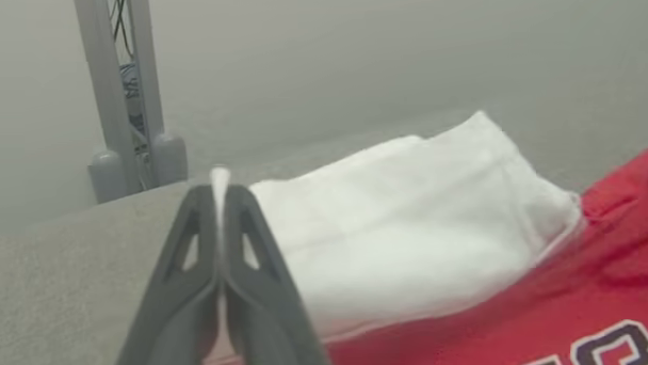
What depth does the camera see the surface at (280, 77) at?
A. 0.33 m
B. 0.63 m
B

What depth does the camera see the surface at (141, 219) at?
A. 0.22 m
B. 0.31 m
B

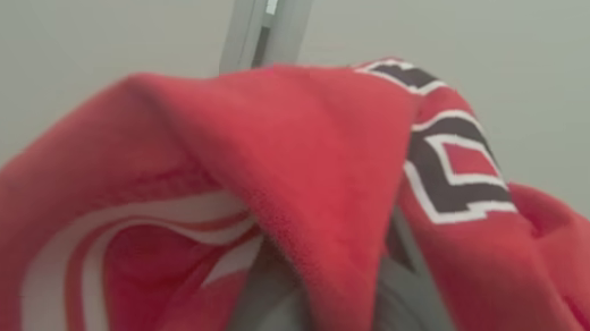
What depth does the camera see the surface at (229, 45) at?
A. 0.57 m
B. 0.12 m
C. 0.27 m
A

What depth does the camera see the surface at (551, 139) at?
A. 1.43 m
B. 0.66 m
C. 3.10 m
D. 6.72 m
B

